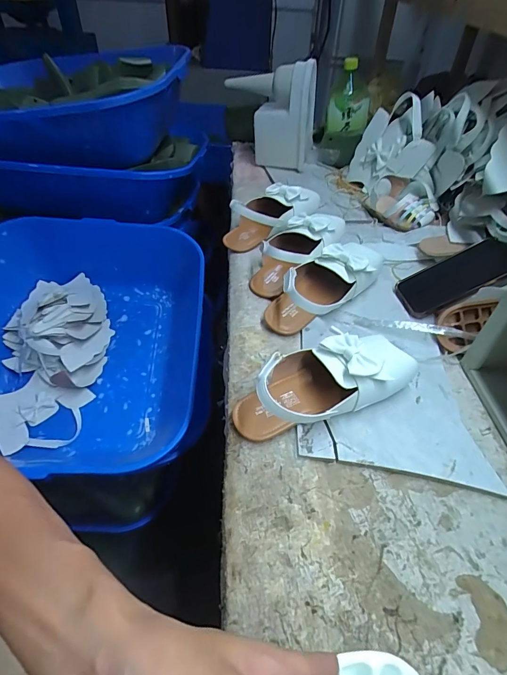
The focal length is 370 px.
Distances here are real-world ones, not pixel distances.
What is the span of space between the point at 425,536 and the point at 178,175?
0.847m

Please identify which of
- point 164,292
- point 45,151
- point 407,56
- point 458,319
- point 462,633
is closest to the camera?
point 462,633

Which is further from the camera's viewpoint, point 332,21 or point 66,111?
point 332,21

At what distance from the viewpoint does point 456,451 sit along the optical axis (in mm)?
385

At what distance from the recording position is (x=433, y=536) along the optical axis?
0.336 m

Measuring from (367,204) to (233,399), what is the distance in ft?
1.644

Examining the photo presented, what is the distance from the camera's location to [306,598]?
299 millimetres

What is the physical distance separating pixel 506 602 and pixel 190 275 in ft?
2.738

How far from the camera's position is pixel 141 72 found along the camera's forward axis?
0.834 m

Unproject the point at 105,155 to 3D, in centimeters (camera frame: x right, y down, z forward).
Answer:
(-33.7, -41.4, 84.1)

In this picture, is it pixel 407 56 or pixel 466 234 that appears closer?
pixel 466 234

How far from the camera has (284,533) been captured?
333 millimetres

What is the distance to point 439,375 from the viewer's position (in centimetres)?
45.2

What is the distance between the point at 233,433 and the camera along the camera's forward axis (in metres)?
0.398

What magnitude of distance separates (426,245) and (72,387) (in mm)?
754

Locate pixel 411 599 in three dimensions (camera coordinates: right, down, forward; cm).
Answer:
(12.9, 21.6, 30.4)

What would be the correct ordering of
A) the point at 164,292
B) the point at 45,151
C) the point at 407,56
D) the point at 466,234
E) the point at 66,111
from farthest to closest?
1. the point at 407,56
2. the point at 164,292
3. the point at 45,151
4. the point at 66,111
5. the point at 466,234

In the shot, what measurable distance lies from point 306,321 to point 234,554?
0.963 ft

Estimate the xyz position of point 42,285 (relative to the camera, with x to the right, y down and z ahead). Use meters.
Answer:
(-0.523, -0.129, 0.919)

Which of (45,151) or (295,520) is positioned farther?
(45,151)

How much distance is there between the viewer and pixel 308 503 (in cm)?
35.2

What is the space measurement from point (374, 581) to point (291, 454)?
126 millimetres

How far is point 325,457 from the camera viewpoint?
14.86 inches
